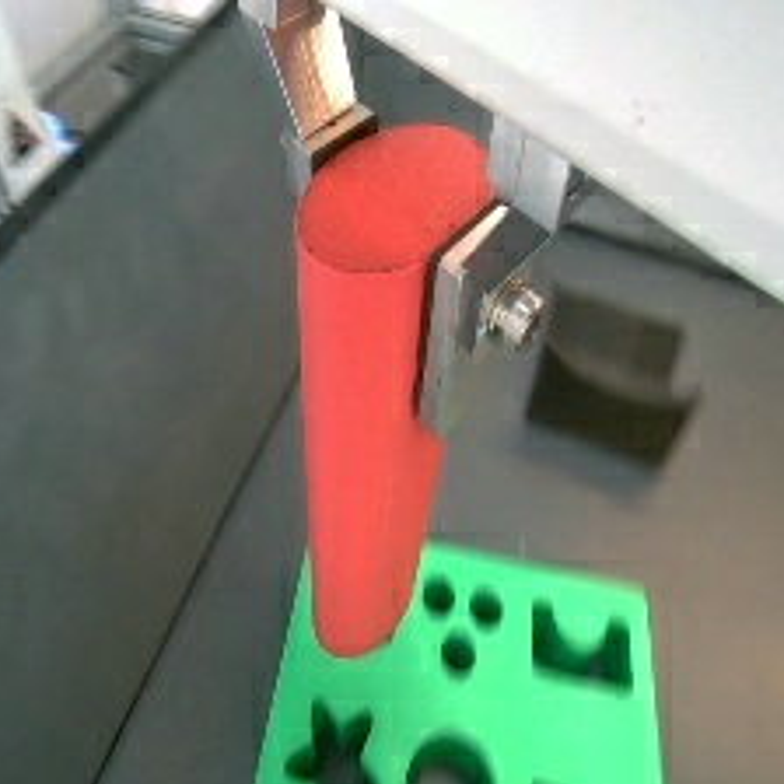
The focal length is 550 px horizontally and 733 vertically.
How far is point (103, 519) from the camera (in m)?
0.383
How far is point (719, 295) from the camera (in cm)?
56.4
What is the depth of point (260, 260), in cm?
50.4
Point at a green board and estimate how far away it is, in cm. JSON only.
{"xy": [526, 687], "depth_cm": 33.6}
